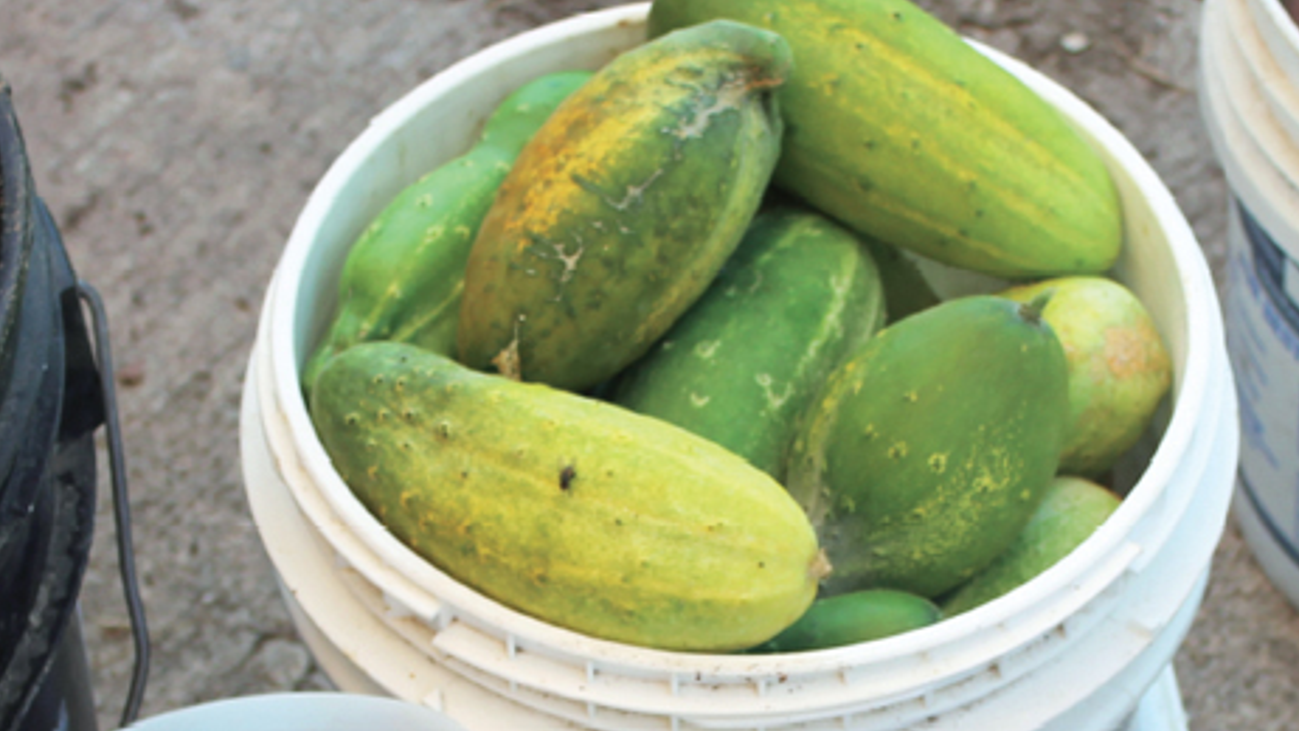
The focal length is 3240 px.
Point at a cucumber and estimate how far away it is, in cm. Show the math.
Pixel: (569, 501)
Edges: (310, 400), (811, 597)
Size in pixels = √((811 - 310)² + (597 - 400)²) = 538 px
Real size ≈ 15.9 cm
Distance from the camera = focal length × real size / size in pixels = 3240 × 15.9 / 538 = 95.8 cm
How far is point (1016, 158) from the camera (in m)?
1.054
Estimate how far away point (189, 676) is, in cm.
133.5
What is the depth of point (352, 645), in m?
0.997
